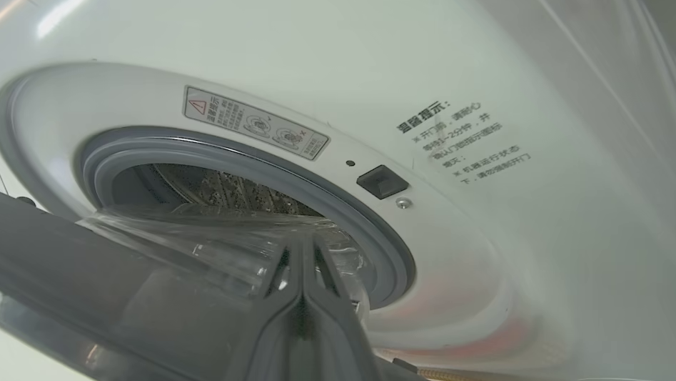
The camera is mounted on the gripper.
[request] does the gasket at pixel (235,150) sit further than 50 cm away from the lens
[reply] no
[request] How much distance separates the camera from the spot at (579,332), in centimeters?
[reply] 26.8 cm
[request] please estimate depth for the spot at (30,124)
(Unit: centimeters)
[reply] 21.2 cm
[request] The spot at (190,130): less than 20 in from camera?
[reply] yes
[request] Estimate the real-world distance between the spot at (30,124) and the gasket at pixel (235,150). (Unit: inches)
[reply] 6.1 in
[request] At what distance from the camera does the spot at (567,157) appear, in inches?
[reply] 5.2 in
